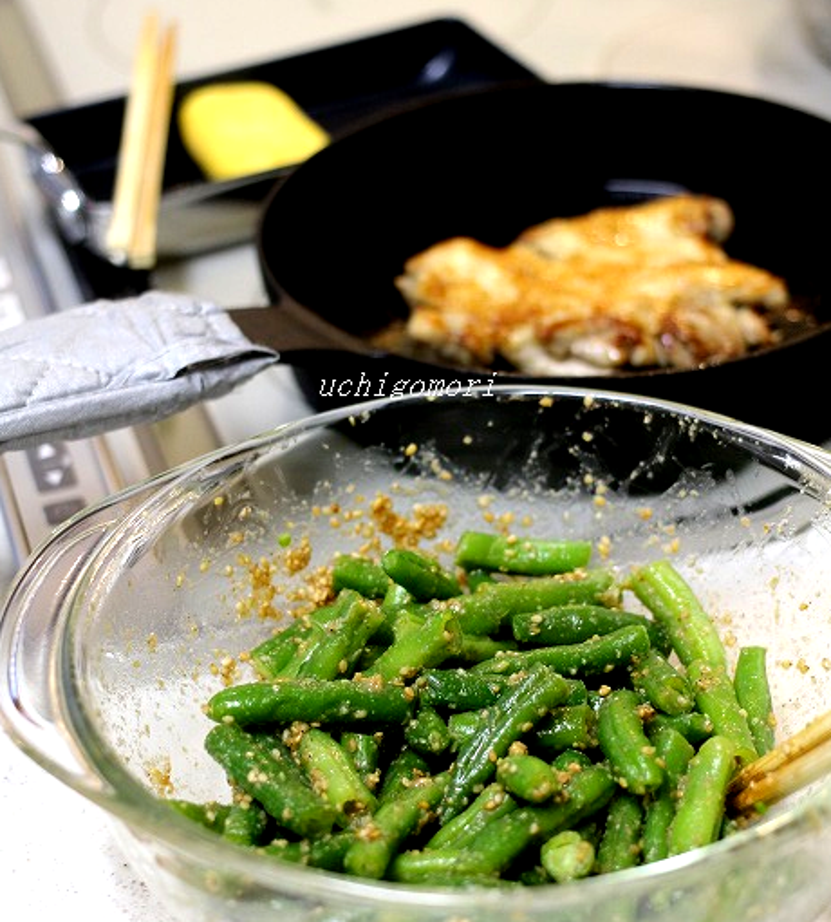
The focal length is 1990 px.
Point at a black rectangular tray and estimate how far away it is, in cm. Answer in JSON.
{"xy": [313, 87], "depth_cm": 91.2}
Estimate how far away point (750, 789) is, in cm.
53.0
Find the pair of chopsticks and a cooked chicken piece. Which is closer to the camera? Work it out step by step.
Pair of chopsticks: pixel (143, 149), depth ≈ 80.7 cm
Cooked chicken piece: pixel (597, 291), depth ≈ 72.2 cm
Compare the depths: 72.2 < 80.7
Closer: cooked chicken piece
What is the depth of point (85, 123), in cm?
85.9
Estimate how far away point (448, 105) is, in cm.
80.8
